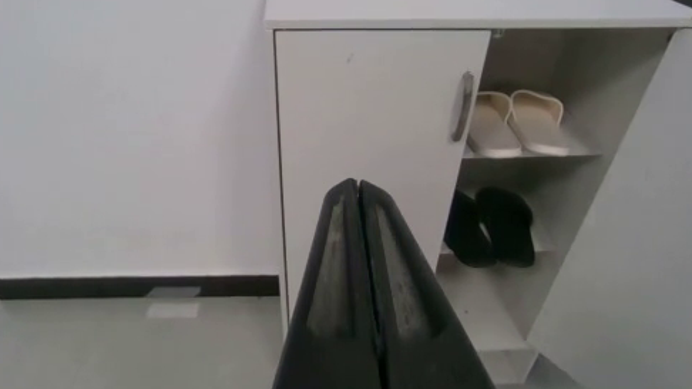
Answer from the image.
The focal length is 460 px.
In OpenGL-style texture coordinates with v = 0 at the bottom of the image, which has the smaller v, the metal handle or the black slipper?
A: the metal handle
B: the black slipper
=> B
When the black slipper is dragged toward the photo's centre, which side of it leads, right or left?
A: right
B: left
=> B
